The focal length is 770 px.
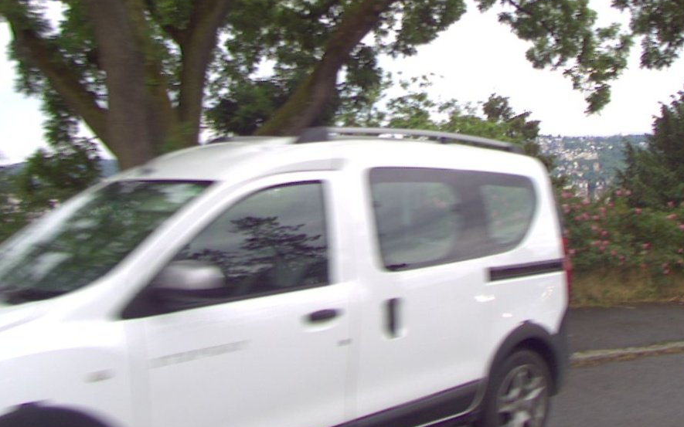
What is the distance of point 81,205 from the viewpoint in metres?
3.86

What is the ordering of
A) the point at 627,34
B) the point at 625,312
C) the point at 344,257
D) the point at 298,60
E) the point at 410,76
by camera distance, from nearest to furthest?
the point at 344,257 → the point at 625,312 → the point at 298,60 → the point at 627,34 → the point at 410,76

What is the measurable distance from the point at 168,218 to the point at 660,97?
22.5 metres

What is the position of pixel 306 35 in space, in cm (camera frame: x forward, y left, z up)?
(1574, 73, 352)

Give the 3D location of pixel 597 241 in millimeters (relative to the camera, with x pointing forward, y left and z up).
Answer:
(10201, -3428, -354)

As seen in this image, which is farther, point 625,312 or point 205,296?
point 625,312

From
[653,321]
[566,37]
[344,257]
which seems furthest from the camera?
[566,37]

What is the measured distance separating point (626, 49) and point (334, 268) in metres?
13.6

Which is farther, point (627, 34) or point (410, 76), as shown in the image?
point (410, 76)

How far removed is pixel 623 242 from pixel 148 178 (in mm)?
8857

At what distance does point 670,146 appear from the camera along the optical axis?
74.0 ft

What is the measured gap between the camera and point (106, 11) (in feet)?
24.3

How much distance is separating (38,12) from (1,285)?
7007 millimetres

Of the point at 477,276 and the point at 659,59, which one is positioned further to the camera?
the point at 659,59

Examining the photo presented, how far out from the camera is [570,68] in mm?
16474

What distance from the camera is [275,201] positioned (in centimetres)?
392

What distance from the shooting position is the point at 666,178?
21.0 metres

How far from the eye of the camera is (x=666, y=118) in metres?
22.2

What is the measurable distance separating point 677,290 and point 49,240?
9.36m

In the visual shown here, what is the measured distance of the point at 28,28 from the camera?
9628 mm

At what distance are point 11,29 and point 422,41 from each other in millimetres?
9140

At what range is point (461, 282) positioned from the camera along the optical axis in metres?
4.07

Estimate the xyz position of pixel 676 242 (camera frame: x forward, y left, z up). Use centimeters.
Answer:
(1124, -494, -40)
